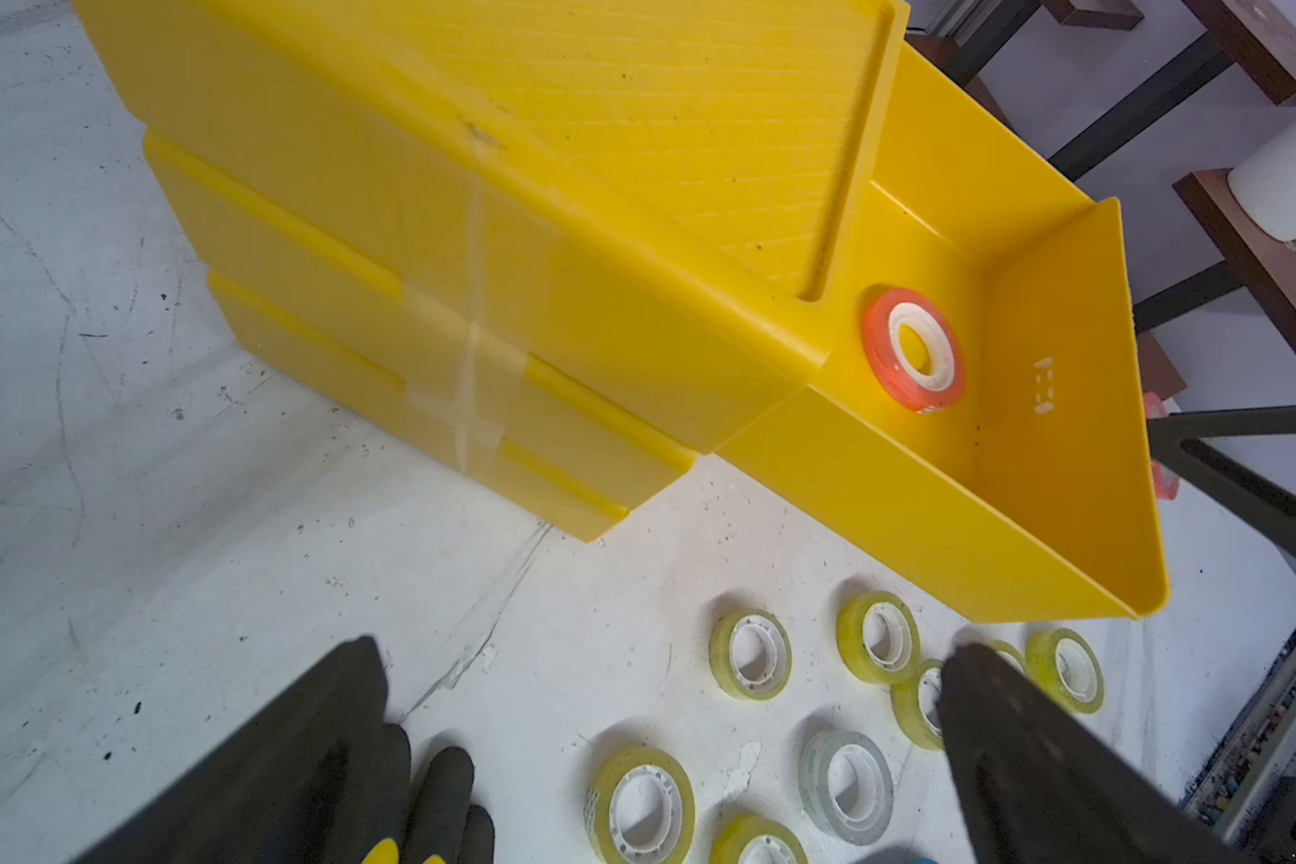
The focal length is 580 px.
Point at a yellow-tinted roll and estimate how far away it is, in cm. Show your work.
Location: (640, 769)
Edge pixels: (585, 809), (694, 809)
Span in the image = 694 - 585 = 109 px
Actual span ≈ 5.1 cm
Depth = focal length · actual span / span in the image = 580 · 5.1 / 109 = 27.1 cm
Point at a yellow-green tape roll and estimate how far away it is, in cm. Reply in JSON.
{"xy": [1065, 668], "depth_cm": 39.1}
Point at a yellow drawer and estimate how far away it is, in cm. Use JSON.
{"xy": [260, 244], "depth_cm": 19.2}
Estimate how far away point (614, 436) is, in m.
0.204
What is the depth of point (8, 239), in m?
0.284
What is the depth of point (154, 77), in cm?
14.8
